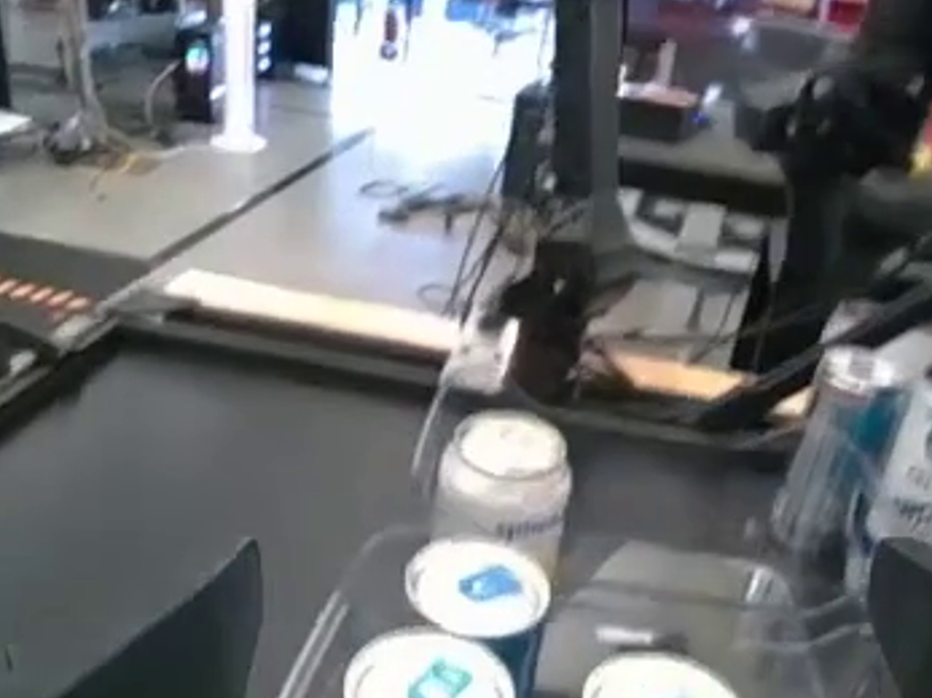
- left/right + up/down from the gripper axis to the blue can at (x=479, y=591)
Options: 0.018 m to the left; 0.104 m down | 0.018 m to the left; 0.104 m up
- 0.018 m to the left; 0.104 m down
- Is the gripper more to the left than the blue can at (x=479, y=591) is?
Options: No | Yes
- No
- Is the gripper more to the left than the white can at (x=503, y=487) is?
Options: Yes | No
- No
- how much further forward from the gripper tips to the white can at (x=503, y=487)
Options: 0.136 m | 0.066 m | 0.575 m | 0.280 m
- 0.280 m
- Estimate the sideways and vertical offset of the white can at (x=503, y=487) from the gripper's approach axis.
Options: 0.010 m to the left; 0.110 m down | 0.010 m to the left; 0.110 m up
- 0.010 m to the left; 0.110 m down
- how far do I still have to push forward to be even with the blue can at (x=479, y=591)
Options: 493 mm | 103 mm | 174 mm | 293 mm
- 174 mm
